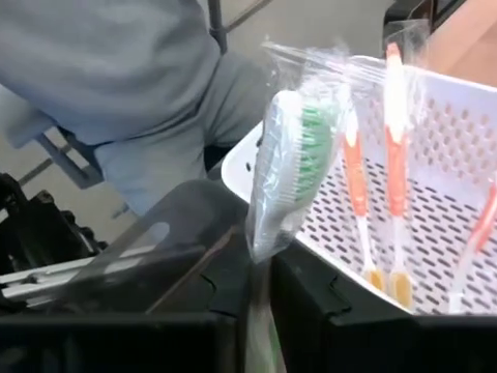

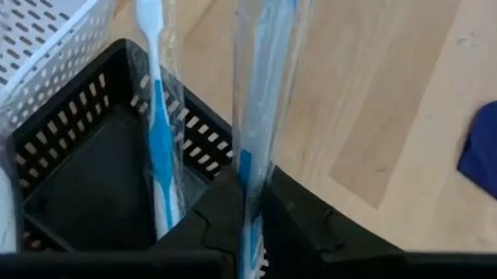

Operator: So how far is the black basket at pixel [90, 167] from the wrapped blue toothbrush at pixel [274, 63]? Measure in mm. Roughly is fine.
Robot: Approximately 150 millimetres
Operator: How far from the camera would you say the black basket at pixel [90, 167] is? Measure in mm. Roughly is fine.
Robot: Approximately 197 millimetres
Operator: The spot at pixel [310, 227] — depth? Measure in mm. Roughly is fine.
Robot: Approximately 69 millimetres
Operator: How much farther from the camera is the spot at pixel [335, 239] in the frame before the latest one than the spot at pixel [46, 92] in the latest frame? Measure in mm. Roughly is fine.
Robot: 114 millimetres
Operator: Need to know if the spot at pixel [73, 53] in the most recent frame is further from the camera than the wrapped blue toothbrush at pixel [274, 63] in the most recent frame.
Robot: Yes
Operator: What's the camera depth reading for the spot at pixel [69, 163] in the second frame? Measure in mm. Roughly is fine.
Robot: Approximately 192 millimetres
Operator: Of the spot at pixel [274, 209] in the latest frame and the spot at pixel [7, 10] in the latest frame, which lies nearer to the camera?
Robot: The spot at pixel [274, 209] in the latest frame
